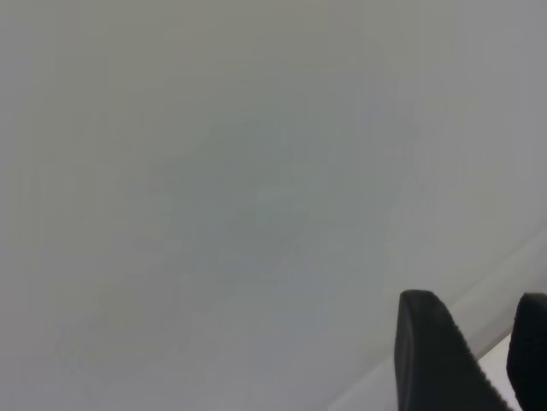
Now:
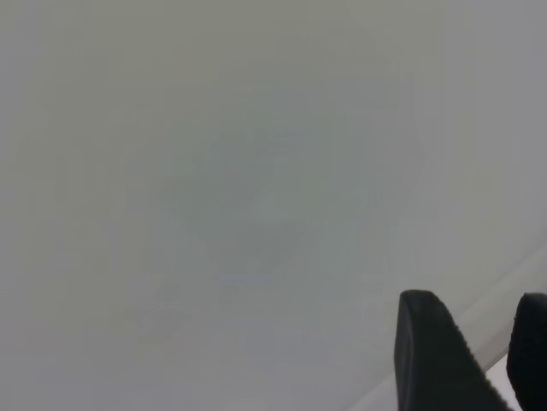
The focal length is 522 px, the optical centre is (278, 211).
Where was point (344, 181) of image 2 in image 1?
[345, 158]
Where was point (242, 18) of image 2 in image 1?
out of view
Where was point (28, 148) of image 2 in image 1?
[14, 118]
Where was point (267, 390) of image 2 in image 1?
[263, 372]
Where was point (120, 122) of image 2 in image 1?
[111, 92]
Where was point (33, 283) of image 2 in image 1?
[21, 261]
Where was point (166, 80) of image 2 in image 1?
[159, 48]
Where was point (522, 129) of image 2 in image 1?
[529, 107]
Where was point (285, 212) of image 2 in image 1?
[283, 190]
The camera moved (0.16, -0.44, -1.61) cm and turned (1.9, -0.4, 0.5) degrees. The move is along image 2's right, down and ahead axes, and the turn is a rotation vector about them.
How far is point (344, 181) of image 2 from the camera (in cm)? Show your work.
In image 1: (345, 158)
Lens distortion: small
With the camera's turn undone = (345, 158) rotated by (-1.9, 0.4, -0.5) degrees = (348, 175)
Disparity in y = 175 - 181 = -6 px, too small to triangulate
Depth ~ 49.5 cm
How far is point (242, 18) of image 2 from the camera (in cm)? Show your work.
In image 1: out of view, so can't triangulate
Depth ~ 39.4 cm
